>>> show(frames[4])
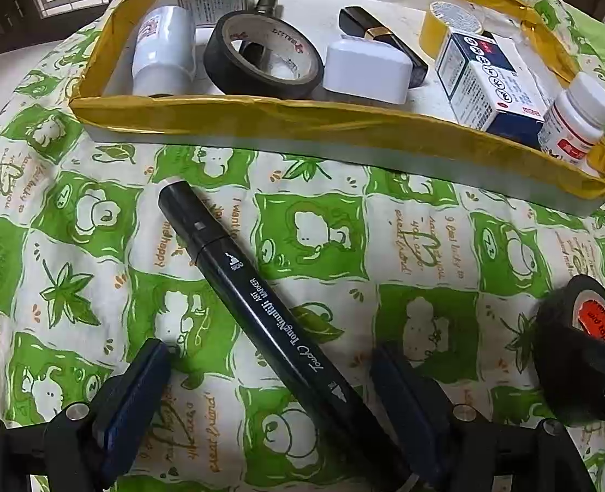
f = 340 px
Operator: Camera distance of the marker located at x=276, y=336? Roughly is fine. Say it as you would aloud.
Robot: ten centimetres
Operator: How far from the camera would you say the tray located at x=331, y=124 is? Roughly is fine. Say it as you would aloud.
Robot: twelve centimetres
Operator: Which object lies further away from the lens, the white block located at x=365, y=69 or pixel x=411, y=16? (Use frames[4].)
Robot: pixel x=411, y=16
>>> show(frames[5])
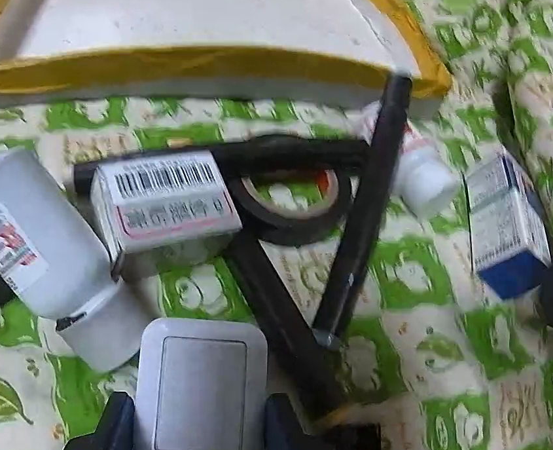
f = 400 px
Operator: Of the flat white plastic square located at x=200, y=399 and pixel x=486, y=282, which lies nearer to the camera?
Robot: the flat white plastic square located at x=200, y=399
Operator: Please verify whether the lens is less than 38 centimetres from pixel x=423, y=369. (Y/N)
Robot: Y
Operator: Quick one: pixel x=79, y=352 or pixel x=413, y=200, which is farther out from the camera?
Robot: pixel x=413, y=200
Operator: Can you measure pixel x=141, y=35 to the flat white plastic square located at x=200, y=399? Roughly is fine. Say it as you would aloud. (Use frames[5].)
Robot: twenty-four centimetres
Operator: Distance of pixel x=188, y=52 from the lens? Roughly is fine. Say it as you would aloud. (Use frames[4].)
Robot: fourteen centimetres
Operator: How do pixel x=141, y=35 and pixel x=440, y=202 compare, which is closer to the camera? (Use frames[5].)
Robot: pixel x=440, y=202
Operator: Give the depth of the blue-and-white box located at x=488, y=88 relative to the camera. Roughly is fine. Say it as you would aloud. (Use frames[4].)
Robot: thirteen centimetres
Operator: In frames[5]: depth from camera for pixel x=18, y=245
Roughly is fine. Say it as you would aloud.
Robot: ten centimetres
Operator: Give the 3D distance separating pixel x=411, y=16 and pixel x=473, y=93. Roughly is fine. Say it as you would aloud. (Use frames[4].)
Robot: twelve centimetres
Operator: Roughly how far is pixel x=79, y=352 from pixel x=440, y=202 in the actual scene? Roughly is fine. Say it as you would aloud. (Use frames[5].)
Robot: eighteen centimetres
